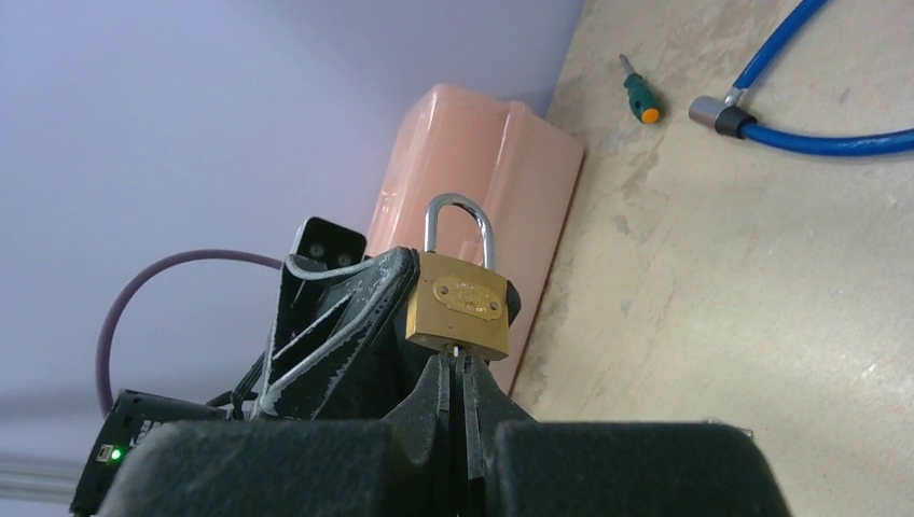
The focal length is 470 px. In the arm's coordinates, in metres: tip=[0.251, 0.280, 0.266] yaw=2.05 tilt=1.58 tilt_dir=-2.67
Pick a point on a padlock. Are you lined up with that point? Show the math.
Padlock: pixel (458, 296)
Where the gripper would land if lowered vertically: (459, 347)
Offset right in the picture ≈ 0.003 m
Offset up in the picture ≈ 0.017 m
Picture right, in the arm's axes = (cos(yaw), sin(yaw)) = (cos(2.05), sin(2.05)) = (-0.461, 0.887)
Picture up, in the arm's axes = (-sin(yaw), cos(yaw)) = (-0.887, -0.461)
Move = offset right × picture right + offset up × picture up = 0.003 × (-0.461, 0.887) + 0.017 × (-0.887, -0.461) = (-0.016, -0.005) m
New position = tip + move = (0.251, 0.280) + (-0.016, -0.005) = (0.235, 0.275) m
Length of the move = √((-0.016)² + (-0.005)²) = 0.017 m
Lined up (within 0.02 m)? 0.017 < 0.02, so yes
